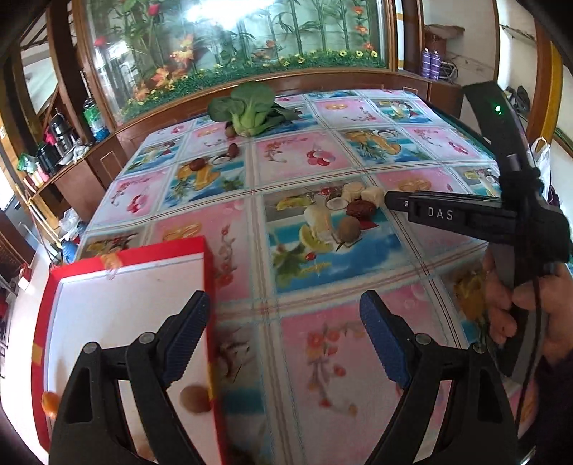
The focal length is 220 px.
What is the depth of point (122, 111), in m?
0.914
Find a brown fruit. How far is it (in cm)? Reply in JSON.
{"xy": [193, 399], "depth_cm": 11.3}
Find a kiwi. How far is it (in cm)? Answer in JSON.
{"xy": [348, 229], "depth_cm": 19.0}
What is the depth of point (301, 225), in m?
0.220
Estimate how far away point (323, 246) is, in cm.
20.1
